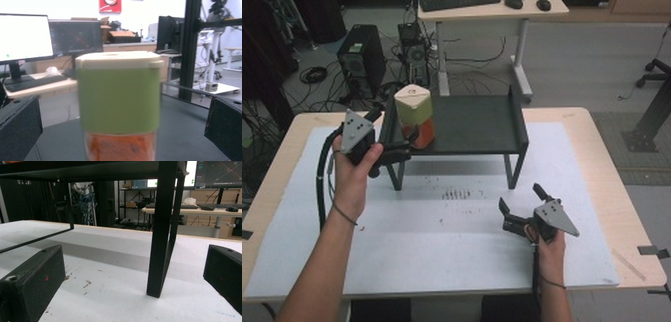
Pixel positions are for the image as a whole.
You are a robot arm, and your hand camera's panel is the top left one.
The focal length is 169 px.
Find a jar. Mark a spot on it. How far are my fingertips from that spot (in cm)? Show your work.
Where the fingertips would meet: pixel (120, 99), depth: about 11.4 cm
Jar: pixel (119, 111), depth: about 11.5 cm
Forward = object depth - fingertip depth = 11.5 - 11.4 = 0.1 cm
Right of the fingertips: about -0.1 cm
Down from the fingertips: about 0.8 cm
Total distance = sqrt(forward^2 + right^2 + down^2) = sqrt(0.1^2 + (-0.1)^2 + 0.8^2) = 0.8 cm
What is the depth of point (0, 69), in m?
2.63
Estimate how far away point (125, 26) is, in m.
3.50
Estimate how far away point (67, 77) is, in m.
1.41
